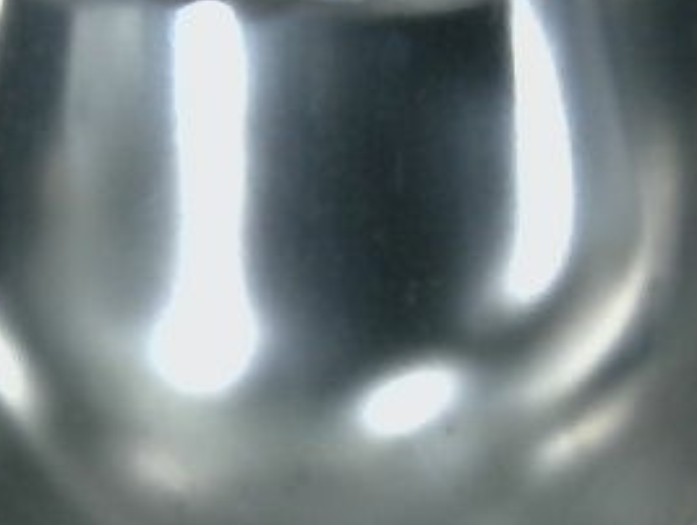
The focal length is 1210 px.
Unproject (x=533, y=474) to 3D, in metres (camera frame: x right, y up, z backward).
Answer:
(0.021, -0.024, -0.141)

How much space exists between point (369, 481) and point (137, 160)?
0.048m

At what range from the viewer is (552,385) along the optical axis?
0.144 m

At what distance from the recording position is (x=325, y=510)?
0.428ft

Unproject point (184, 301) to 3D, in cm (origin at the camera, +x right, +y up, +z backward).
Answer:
(-1.9, -0.5, -13.8)

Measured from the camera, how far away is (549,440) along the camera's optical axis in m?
0.142

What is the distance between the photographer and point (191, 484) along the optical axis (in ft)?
0.425

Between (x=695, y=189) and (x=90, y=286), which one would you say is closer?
(x=90, y=286)

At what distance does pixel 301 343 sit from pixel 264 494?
0.018 meters

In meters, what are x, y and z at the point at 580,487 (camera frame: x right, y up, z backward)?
(0.027, -0.026, -0.143)

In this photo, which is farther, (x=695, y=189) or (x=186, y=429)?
(x=695, y=189)

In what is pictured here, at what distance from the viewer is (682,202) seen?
0.169 metres

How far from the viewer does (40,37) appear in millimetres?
153

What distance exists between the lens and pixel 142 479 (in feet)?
0.425

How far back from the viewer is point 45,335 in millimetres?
135

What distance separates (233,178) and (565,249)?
1.65 inches

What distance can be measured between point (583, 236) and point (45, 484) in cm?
7.3

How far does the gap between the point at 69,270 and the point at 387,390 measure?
0.040m

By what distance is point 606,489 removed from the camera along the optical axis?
145 mm
